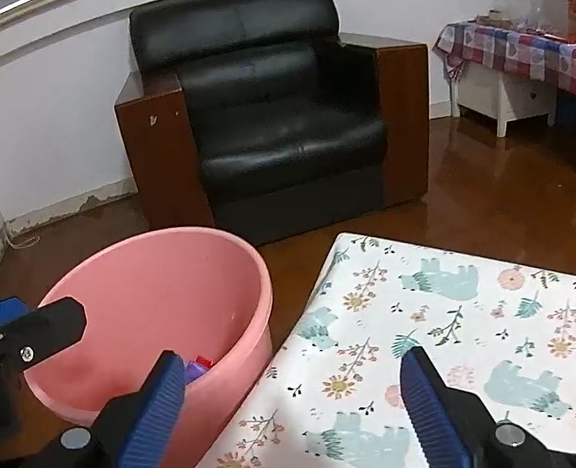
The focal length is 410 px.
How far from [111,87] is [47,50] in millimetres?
340

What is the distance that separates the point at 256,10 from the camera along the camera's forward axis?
1.42 meters

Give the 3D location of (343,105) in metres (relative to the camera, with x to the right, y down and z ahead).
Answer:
(0.178, -0.418, 1.295)

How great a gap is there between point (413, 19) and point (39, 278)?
2022mm

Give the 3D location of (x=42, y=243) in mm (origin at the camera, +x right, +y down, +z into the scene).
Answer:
(-1070, 31, 1579)

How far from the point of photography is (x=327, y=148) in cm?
115.1

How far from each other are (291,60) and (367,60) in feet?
1.35

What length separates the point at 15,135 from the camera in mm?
1501

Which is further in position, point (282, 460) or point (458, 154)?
point (458, 154)

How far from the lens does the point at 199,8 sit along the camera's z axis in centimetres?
138.0

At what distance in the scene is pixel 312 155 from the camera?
3.753 feet

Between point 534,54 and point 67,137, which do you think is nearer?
point 534,54

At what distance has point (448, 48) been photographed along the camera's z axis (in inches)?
74.00

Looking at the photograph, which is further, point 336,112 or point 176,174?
point 336,112

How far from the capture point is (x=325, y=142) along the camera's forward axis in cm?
115.0

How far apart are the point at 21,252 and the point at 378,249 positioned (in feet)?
5.63

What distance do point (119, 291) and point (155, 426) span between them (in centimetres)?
35.1

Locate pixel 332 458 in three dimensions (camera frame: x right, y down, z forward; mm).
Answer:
(27, 139, 229)

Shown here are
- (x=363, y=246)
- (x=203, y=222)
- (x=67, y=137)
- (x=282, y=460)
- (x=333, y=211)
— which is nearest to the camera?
(x=282, y=460)

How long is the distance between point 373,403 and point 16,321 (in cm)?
22.3

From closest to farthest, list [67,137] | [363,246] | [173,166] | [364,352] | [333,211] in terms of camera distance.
1. [364,352]
2. [363,246]
3. [173,166]
4. [333,211]
5. [67,137]

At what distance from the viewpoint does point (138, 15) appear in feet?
4.46

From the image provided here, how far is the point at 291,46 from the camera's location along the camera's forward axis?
147.3 cm
